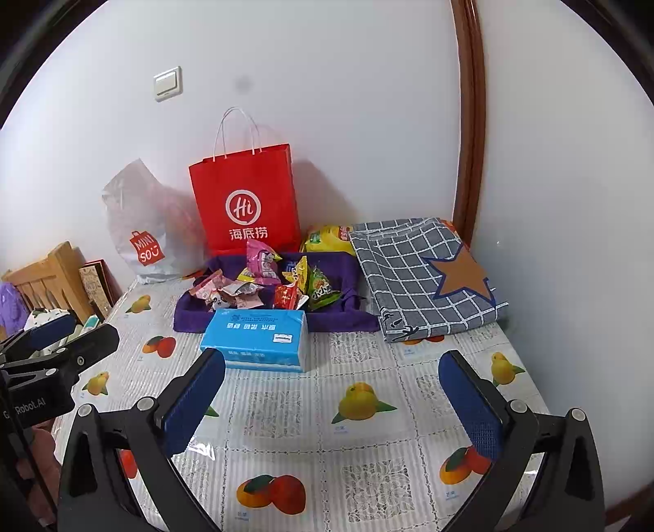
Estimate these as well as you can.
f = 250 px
**Which of the spot at pixel <442, 248> and the spot at pixel <166, 364> is at the greater distance from the camera?**
The spot at pixel <442, 248>.

**Distance to the spot at pixel <470, 197> exceeds distance to the spot at pixel <393, 102> by how much (inches)?**
About 4.1 inches.

**What's the camera's distance to the spot at pixel <501, 232> (inches)?**
About 20.6 inches.

